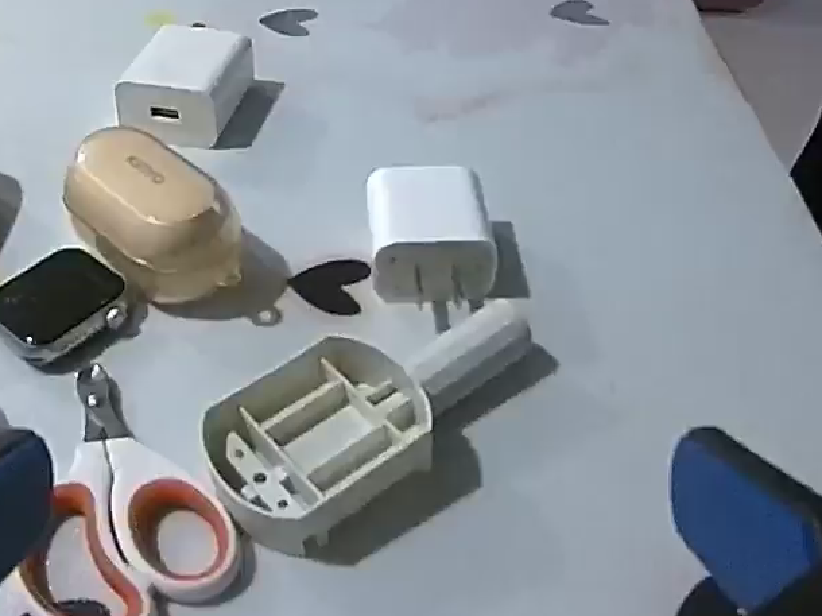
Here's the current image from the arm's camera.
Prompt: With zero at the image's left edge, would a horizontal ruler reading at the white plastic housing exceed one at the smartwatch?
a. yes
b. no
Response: a.

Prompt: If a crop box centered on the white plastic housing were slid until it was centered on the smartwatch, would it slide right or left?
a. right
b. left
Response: b.

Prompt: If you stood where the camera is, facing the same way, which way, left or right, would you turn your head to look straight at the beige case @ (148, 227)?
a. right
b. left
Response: b.

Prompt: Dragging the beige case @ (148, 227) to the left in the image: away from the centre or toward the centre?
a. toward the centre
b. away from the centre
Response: b.

